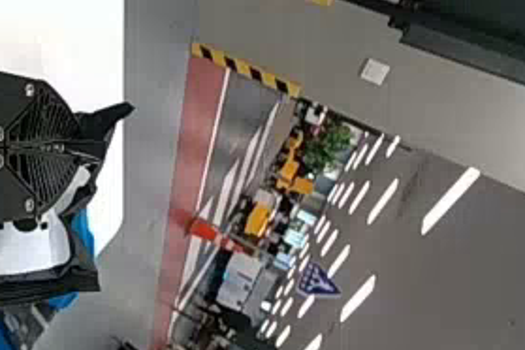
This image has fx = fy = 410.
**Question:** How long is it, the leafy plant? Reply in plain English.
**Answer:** The longest visible dimension of the leafy plant is 1.4 m.

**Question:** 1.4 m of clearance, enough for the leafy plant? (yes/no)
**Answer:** Yes.

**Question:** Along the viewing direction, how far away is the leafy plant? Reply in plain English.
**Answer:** In camera coordinates, the leafy plant has a depth of 10.5 m.

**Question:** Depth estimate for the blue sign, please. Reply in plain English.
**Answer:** Seen from the camera, the blue sign lies at a depth of 4.6 m.

